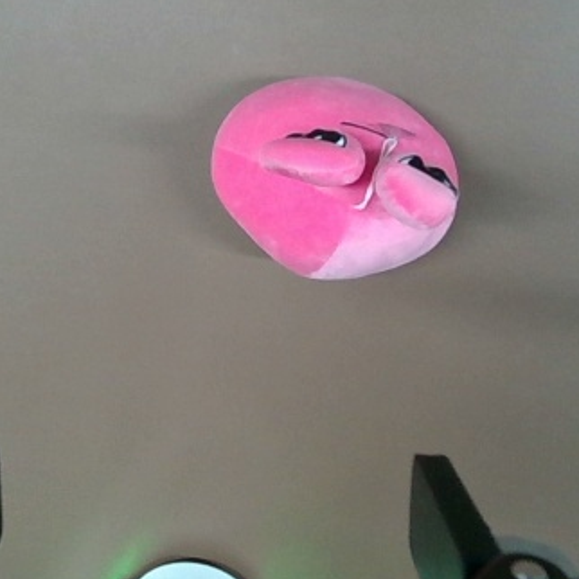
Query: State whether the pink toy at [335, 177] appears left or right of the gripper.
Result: Right.
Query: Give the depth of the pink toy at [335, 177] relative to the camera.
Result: 16.1 inches.
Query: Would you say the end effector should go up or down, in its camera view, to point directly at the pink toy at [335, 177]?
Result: Up.
